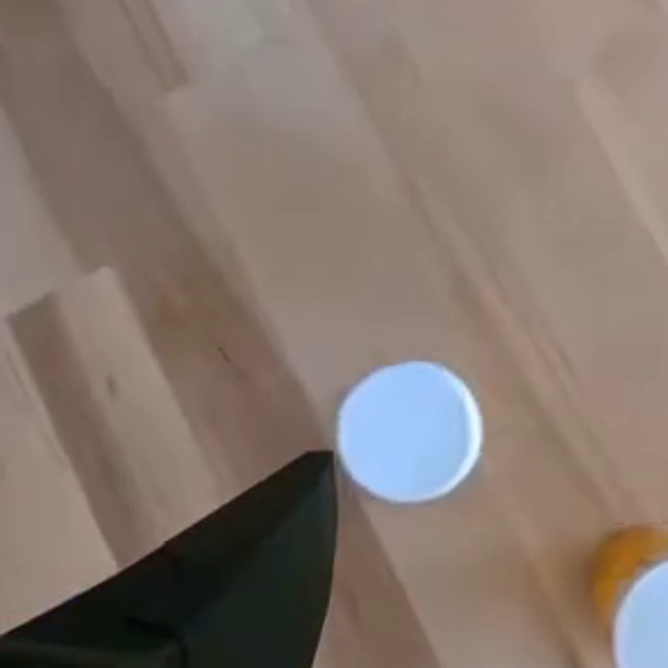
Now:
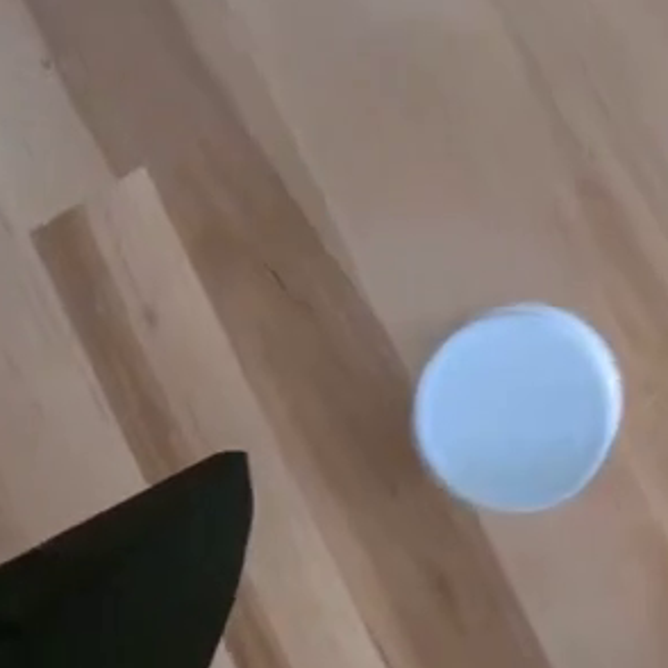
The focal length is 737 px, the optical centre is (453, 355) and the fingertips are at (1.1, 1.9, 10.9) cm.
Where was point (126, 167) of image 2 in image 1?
[93, 265]
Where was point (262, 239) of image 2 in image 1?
[206, 322]
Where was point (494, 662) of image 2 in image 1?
[388, 651]
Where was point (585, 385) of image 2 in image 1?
[455, 415]
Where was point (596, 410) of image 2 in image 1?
[460, 425]
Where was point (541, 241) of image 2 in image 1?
[422, 318]
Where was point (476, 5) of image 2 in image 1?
[366, 134]
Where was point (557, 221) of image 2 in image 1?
[432, 300]
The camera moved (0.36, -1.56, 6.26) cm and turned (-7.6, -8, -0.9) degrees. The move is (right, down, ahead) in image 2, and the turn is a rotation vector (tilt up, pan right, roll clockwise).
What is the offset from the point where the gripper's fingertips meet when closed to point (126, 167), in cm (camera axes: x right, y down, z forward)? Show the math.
In image 1: (93, 265)
Lens distortion: small
Corrected for the turn = (93, 265) rotated by (7.6, 8, 0.9) degrees = (208, 167)
Disparity in x = 208 − 126 = 82 px
Pixels from centre = 208 − 453 = -245 px
Depth = (focal length × move right − pixels from centre × move ahead) / disparity = (737 × 0.36 − (-245) × 6.26) / 82 = (265.32 − (-1533.7)) / 82 = 1799.02 / 82 = 21.9 cm
Right of the camera ≈ -9.9 cm
Down from the camera ≈ -5.7 cm
From the fingertips = (right, down, depth) − fingertips = (-9.9, -5.7, 21.9) − (1.1, 1.9, 10.9) = (-11.0, -7.6, 11.0) cm
Between the fingers? no
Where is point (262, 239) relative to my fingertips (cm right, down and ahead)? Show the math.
In image 1: (206, 322)
Lens distortion: small
Corrected for the turn = (206, 322) rotated by (7.6, 8, 0.9) degrees = (315, 223)
Disparity in x = 315 − 262 = 53 px
Pixels from centre = 315 − 453 = -138 px
Depth = (focal length × move right − pixels from centre × move ahead) / disparity = (737 × 0.36 − (-138) × 6.26) / 53 = (265.32 − (-863.88)) / 53 = 1129.2 / 53 = 21.3 cm
Right of the camera = (x − centre x) × depth / focal length = (262 − 453) × 21.3 / 737 = -5.5 cm
Down from the camera = (y − centre y) × depth / focal length = (239 − 355) × 21.3 / 737 = -3.4 cm
From the fingertips = (right, down, depth) − fingertips = (-5.5, -3.4, 21.3) − (1.1, 1.9, 10.9) = (-6.6, -5.3, 10.4) cm
Between the fingers? no
